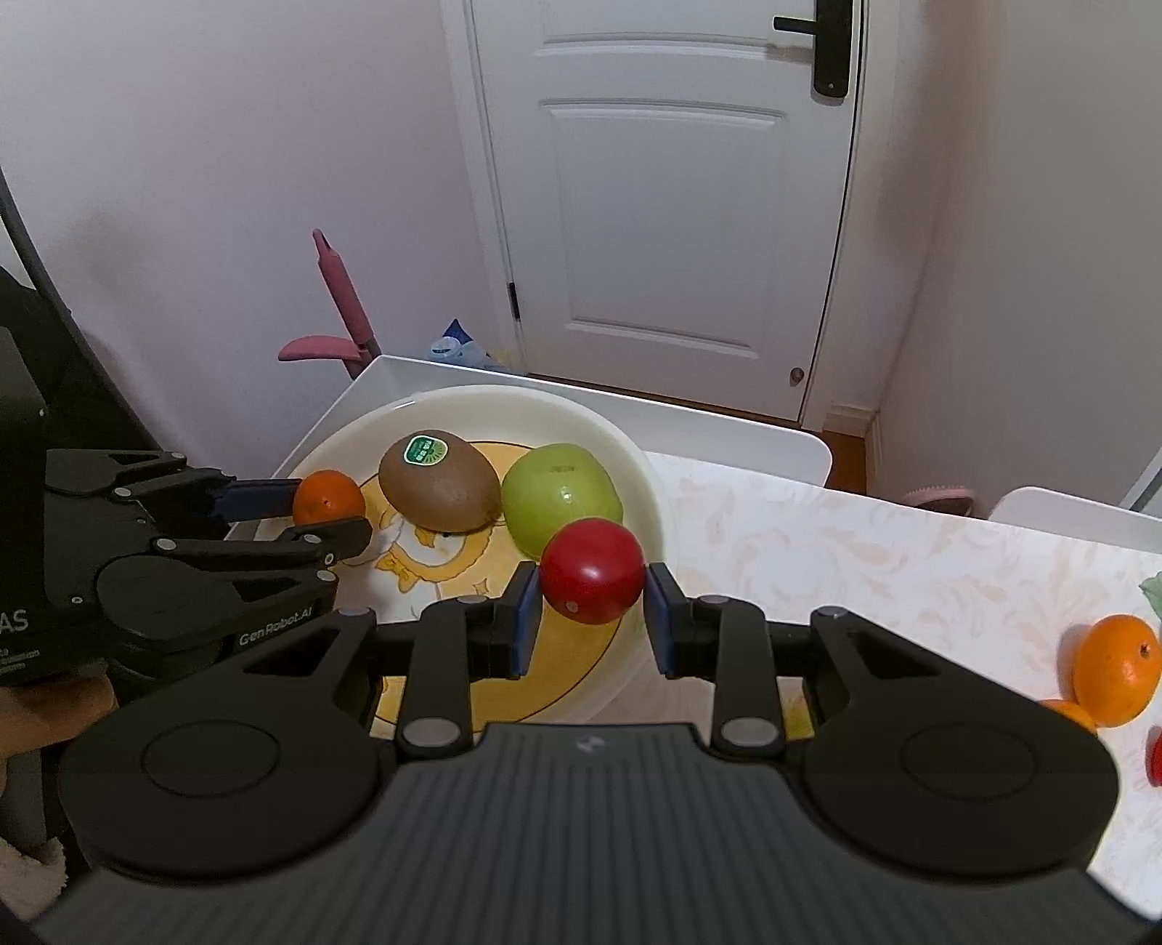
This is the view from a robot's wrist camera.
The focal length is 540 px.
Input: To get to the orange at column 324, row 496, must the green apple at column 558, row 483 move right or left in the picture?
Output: left
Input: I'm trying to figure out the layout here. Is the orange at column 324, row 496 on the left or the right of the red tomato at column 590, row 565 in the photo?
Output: left
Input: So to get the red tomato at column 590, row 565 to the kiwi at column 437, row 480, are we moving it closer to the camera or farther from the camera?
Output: farther
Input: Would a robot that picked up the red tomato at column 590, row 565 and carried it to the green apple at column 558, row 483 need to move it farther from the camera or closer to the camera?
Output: farther
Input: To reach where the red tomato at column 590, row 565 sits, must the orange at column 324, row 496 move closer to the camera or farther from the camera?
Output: closer
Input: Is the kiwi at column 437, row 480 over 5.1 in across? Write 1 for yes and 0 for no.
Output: 0
